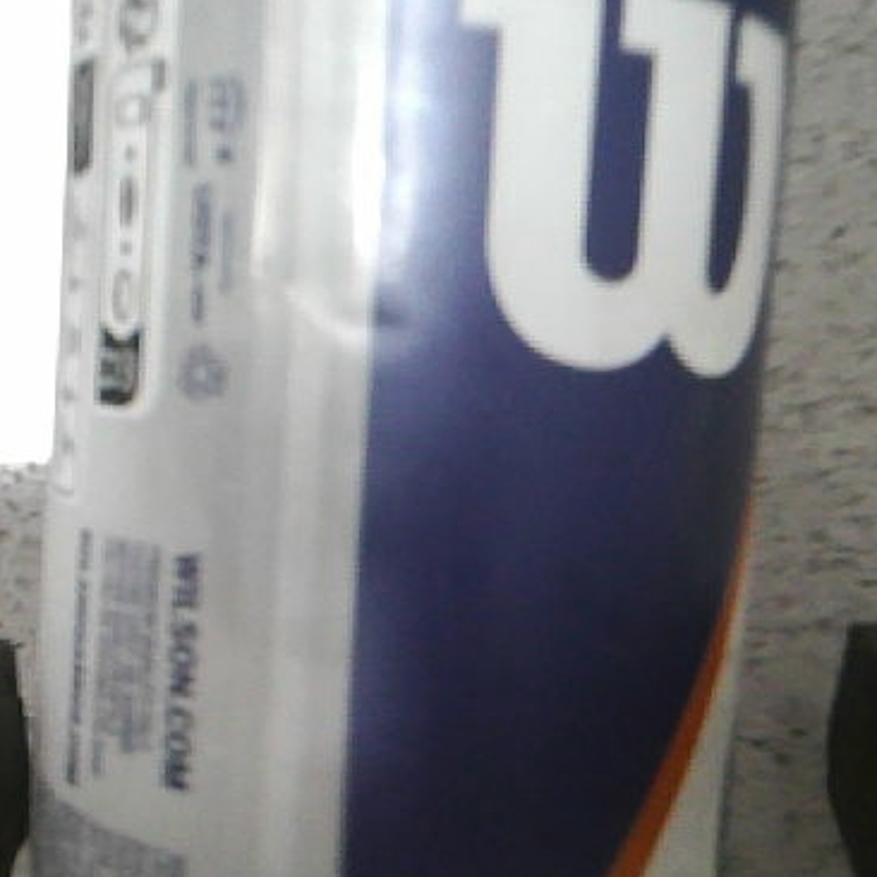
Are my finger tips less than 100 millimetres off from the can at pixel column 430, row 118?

yes

